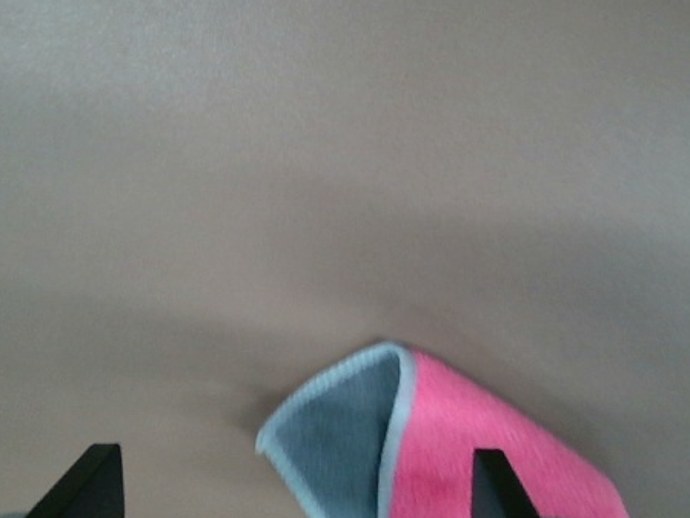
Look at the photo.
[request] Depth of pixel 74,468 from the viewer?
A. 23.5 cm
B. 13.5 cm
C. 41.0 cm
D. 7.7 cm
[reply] B. 13.5 cm
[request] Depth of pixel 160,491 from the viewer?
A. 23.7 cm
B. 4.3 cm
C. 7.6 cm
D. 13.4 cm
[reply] A. 23.7 cm
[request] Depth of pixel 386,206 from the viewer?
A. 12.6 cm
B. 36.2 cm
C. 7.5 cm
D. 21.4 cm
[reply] D. 21.4 cm
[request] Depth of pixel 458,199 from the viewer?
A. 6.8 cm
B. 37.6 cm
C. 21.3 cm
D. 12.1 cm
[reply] C. 21.3 cm
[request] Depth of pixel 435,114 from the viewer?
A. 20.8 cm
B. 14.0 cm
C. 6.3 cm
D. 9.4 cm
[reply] A. 20.8 cm
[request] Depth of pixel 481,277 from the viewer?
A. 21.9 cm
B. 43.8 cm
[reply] A. 21.9 cm
